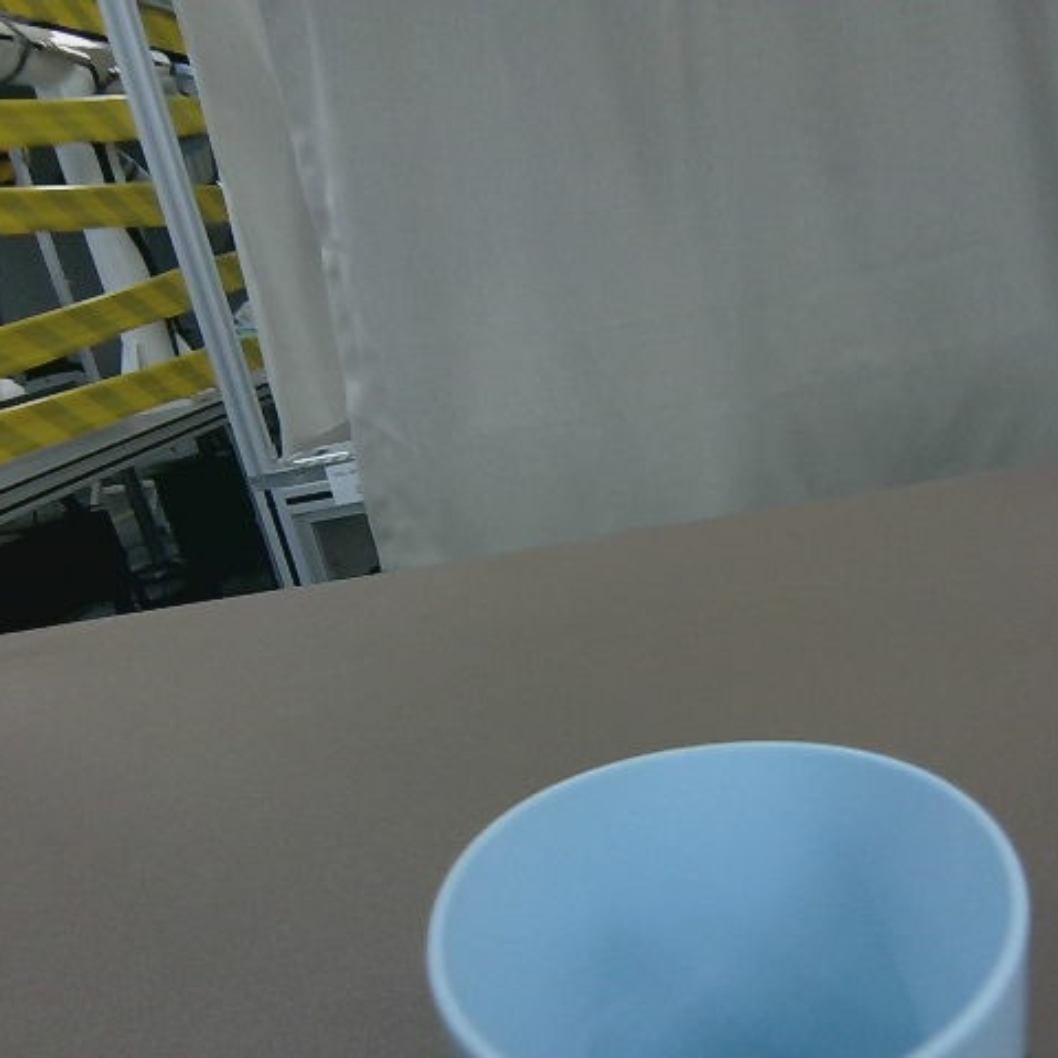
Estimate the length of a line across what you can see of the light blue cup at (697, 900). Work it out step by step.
True size ≈ 8.8 cm
Edges: (437, 900), (1026, 900)
Size in the image = 1026 − 437 = 589 px
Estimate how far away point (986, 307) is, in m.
1.119
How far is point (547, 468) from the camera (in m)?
1.205
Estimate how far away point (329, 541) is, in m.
1.321
